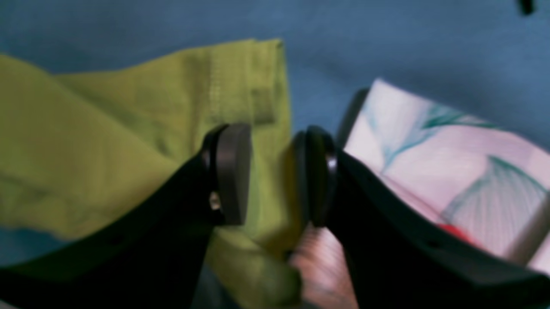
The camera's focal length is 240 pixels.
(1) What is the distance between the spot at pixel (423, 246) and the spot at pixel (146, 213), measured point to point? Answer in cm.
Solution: Looks like 7.0 cm.
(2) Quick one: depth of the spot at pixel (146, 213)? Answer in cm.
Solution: Its depth is about 6.6 cm.
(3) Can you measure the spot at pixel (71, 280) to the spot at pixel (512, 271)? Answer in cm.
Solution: Somewhere around 8.3 cm.
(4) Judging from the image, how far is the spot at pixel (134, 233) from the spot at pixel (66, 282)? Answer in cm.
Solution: About 1.7 cm.
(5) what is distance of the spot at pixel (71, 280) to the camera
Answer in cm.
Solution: 4.2 cm or so.
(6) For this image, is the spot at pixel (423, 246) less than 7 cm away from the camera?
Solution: Yes
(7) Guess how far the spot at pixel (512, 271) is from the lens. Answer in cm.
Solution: Around 4.5 cm.
